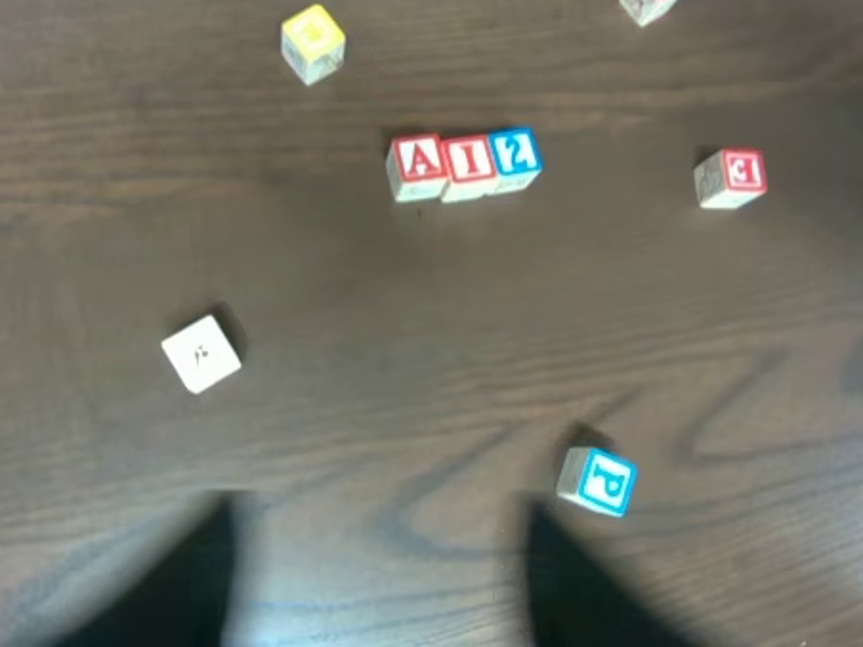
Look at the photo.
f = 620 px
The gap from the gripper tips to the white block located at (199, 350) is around twenty-six centimetres.
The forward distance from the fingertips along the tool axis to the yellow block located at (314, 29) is thirty-five centimetres.
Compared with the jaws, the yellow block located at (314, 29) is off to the left.
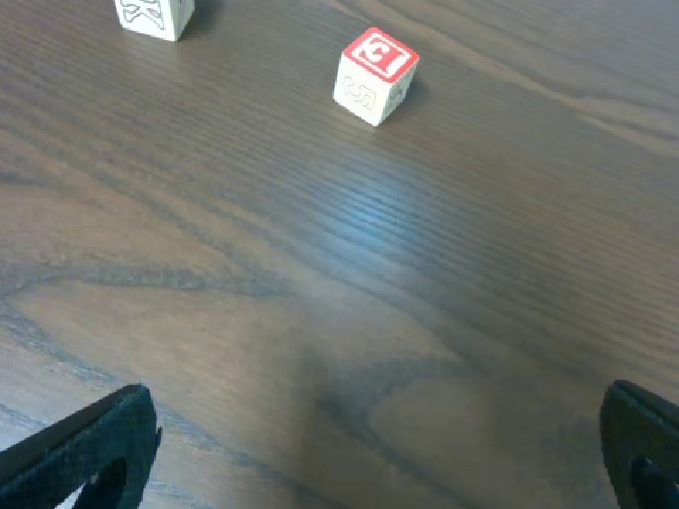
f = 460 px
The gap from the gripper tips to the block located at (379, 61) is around eighteen centimetres.
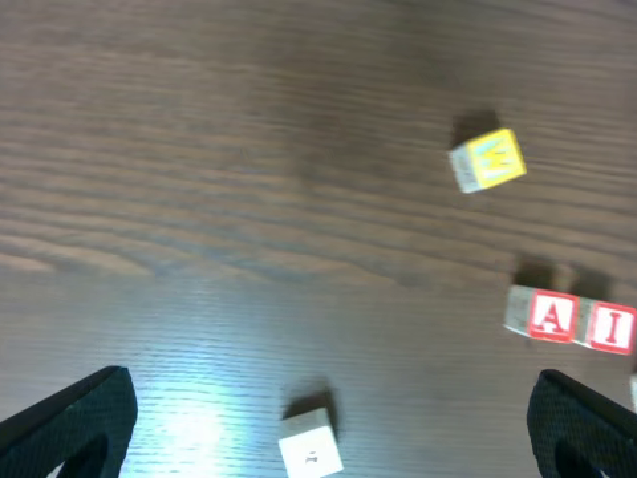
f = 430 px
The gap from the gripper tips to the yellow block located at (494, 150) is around twenty-two centimetres.
